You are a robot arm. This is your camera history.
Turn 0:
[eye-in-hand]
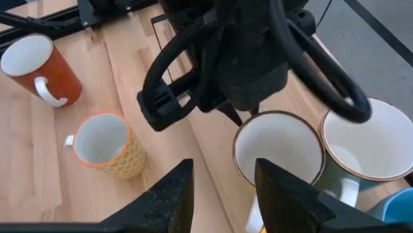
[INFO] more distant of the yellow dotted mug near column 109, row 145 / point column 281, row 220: yellow dotted mug near column 109, row 145
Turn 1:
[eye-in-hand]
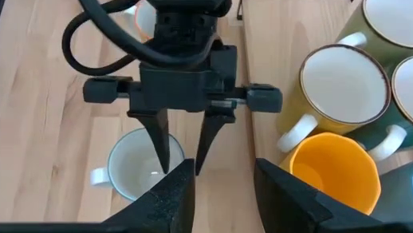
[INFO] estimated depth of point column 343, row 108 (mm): 260
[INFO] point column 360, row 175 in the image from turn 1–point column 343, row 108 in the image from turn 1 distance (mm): 75
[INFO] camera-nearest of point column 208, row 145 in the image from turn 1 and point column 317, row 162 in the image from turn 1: point column 208, row 145 in the image from turn 1
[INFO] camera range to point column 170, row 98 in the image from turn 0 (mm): 233
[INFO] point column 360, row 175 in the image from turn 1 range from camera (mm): 271
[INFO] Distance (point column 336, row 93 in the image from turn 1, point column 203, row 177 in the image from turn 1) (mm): 215
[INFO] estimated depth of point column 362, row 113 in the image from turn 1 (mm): 259
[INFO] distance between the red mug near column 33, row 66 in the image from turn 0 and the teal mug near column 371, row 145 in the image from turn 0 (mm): 529
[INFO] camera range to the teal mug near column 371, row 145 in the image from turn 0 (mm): 262
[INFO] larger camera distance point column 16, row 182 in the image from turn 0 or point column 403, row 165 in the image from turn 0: point column 16, row 182 in the image from turn 0
